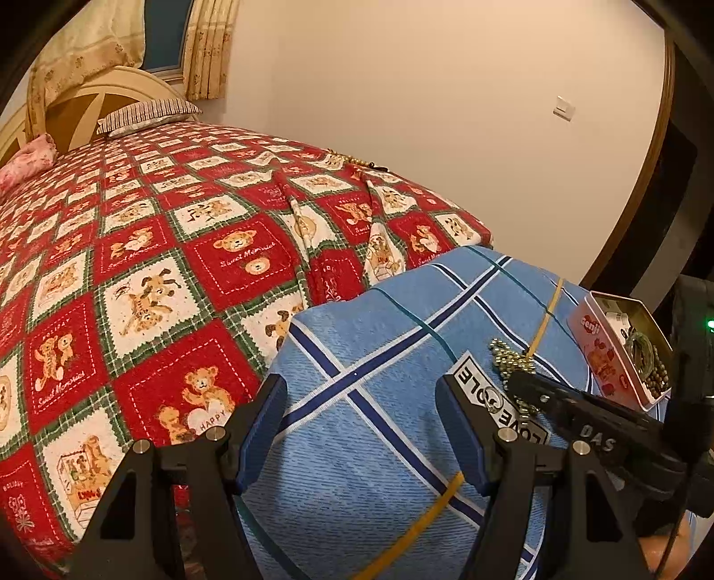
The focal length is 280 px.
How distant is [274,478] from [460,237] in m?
0.358

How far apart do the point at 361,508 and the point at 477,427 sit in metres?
0.063

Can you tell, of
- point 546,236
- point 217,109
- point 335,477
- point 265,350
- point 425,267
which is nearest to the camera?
point 335,477

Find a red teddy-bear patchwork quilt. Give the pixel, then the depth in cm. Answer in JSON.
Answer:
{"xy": [156, 277], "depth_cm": 17.3}

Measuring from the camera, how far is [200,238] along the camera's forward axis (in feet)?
0.709

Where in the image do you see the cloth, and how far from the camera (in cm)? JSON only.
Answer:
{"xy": [379, 401], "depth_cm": 13.0}

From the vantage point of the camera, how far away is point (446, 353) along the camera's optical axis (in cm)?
17.3

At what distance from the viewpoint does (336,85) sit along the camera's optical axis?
1.233 metres

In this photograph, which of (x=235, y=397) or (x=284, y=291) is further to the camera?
(x=284, y=291)

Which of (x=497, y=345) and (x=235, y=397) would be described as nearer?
(x=235, y=397)

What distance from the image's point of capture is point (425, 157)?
121.1cm

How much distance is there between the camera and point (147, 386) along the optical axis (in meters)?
0.123

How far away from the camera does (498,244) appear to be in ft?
3.978

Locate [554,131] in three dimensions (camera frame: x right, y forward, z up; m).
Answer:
(0.830, 0.767, 0.756)

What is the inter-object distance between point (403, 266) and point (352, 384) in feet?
0.543

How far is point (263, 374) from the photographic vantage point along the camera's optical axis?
157mm

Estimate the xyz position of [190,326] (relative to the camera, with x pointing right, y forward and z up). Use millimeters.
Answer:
(-114, 159, -12)

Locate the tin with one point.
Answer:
(598, 352)

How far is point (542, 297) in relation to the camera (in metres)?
0.255

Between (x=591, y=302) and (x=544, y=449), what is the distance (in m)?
0.240
